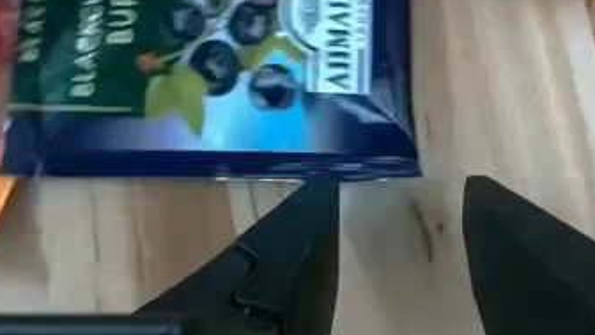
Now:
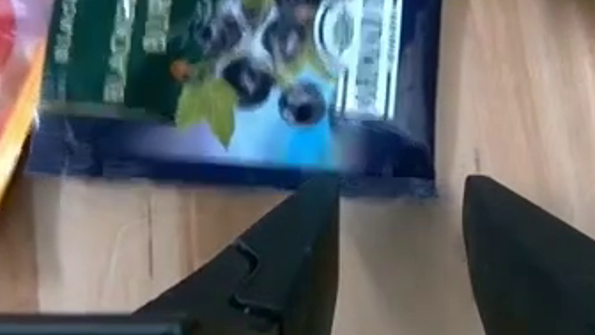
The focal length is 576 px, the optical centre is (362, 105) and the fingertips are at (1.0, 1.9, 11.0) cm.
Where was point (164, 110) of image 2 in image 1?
[132, 103]
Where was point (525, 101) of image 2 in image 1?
[473, 66]
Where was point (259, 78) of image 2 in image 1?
[226, 65]
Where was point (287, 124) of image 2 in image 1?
[258, 110]
